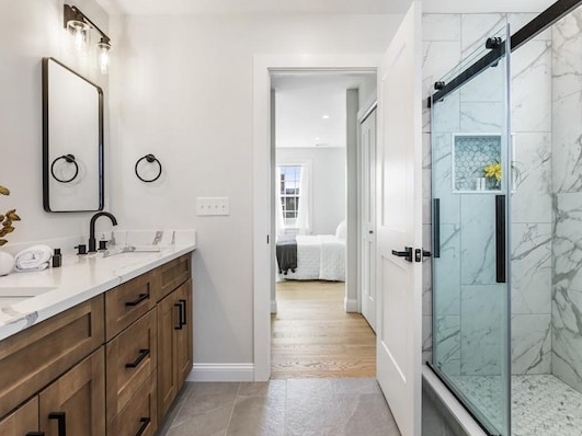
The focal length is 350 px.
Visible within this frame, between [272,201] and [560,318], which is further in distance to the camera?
[272,201]

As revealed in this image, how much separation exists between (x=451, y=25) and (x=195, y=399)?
2.85m

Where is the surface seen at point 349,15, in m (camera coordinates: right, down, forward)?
(0.38, -1.33, 2.27)

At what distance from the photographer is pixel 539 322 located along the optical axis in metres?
2.28

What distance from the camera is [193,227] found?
2315 millimetres

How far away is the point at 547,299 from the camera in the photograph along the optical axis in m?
2.26

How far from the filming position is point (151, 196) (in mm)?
2305

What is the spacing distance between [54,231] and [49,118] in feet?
1.83

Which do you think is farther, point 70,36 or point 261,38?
point 261,38

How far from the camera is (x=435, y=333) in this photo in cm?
223

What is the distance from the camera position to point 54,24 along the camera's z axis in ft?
5.78

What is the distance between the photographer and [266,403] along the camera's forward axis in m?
2.06

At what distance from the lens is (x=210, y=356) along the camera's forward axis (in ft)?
7.68

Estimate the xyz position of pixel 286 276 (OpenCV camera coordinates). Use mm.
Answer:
(-68, 903, 5416)

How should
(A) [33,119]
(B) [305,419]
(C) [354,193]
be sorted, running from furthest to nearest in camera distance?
(C) [354,193]
(B) [305,419]
(A) [33,119]

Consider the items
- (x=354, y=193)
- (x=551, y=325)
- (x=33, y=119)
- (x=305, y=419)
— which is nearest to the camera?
(x=33, y=119)

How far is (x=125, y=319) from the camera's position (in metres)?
1.34

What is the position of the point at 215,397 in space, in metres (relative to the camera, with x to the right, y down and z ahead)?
(-0.46, 1.08, 2.13)

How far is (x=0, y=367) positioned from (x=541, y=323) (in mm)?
2745

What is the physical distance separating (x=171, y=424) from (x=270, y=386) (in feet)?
2.08

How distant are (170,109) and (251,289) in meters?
1.30

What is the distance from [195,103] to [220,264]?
42.3 inches

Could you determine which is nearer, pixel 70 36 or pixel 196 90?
pixel 70 36
